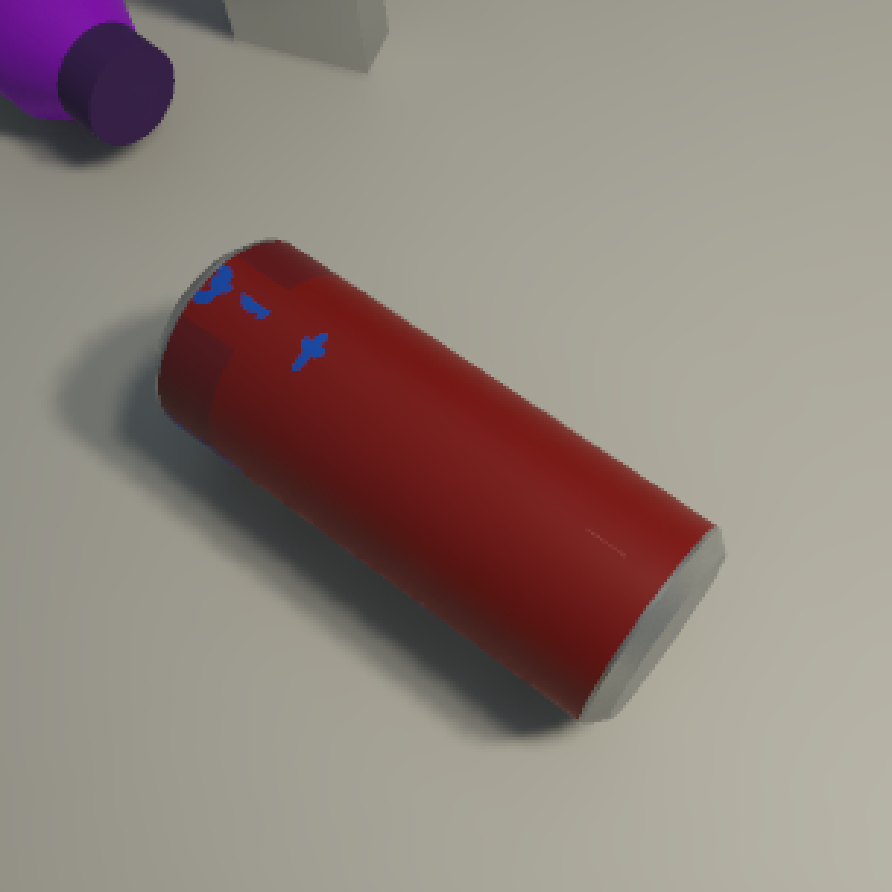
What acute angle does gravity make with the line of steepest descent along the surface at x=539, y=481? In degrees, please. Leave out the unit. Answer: 82
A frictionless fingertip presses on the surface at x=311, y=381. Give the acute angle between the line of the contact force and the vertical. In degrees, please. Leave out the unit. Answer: 15
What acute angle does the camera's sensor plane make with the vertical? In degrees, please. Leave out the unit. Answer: 64
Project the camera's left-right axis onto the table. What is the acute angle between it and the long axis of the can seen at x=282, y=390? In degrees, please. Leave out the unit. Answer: 38
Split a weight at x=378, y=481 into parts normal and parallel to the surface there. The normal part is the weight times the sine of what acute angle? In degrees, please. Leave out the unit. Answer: 54
